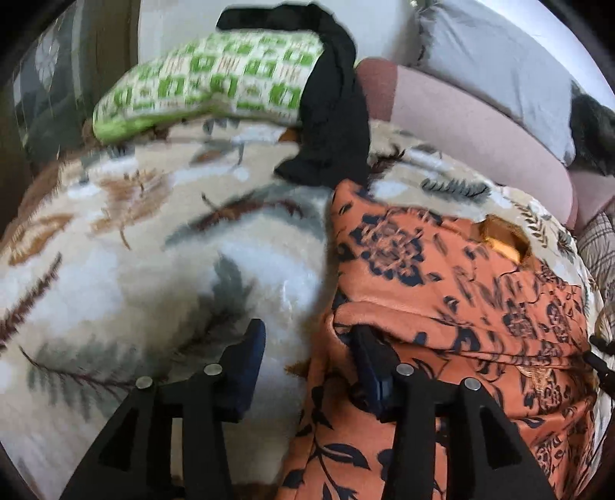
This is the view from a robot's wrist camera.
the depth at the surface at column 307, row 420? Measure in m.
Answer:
It's about 0.115 m away.
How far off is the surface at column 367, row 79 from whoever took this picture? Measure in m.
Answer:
Looks like 0.380 m.
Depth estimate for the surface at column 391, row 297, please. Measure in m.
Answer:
Approximately 0.152 m.
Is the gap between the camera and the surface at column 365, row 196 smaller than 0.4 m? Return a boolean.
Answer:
True
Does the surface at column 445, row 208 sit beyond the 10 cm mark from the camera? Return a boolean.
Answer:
True
